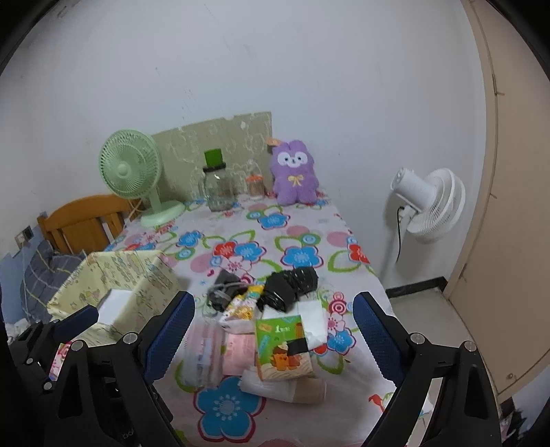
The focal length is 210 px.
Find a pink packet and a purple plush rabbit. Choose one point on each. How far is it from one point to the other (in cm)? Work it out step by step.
Pink packet: pixel (239, 348), depth ≈ 23.8 cm
Purple plush rabbit: pixel (291, 165), depth ≈ 60.0 cm
Gap across the image ≈ 36.2 cm
Depth gap = 60.0 - 23.8 = 36.2 cm
Distance = √(gap across the image² + depth gap²) = √(36.2² + 36.2²) = 51.2 cm
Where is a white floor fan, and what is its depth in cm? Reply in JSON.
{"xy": [434, 199], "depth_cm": 54.5}
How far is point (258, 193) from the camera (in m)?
0.68
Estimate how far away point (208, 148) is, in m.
0.67
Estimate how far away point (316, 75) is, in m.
0.54
